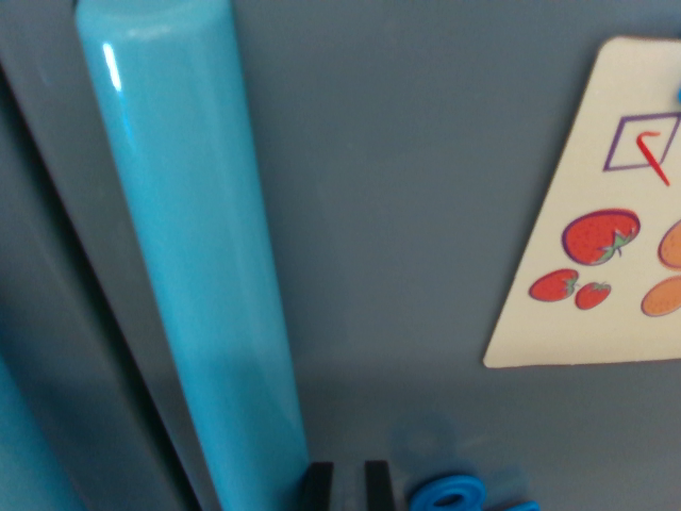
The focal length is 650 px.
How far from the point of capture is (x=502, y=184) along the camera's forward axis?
0.429ft

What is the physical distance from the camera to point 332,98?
0.374ft

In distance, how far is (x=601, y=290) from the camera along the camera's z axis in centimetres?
15.3

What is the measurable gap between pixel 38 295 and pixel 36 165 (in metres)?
0.027

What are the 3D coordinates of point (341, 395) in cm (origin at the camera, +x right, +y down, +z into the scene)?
(-0.1, 3.3, 16.2)

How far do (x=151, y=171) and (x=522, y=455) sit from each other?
5.55 inches

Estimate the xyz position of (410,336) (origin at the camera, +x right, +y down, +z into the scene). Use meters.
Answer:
(0.015, 0.018, 0.153)

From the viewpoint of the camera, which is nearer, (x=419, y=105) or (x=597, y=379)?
(x=419, y=105)

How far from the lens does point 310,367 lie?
153 mm

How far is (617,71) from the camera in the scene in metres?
0.120

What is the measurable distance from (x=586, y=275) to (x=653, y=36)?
54 mm

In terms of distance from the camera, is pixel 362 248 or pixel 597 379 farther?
pixel 597 379

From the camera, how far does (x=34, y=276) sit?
12.4 cm

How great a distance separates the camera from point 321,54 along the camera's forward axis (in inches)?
4.31

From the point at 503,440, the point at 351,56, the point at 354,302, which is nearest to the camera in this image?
the point at 351,56

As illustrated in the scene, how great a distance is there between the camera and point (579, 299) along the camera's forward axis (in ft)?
0.505

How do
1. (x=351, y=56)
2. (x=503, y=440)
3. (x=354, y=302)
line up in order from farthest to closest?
(x=503, y=440) > (x=354, y=302) > (x=351, y=56)

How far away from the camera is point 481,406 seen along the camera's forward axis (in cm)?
17.4

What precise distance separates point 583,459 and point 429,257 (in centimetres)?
10.2

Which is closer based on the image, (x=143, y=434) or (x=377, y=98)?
(x=377, y=98)

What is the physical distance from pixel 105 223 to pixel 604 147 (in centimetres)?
9.7

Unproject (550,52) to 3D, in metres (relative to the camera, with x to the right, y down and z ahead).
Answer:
(0.036, -0.037, 0.116)
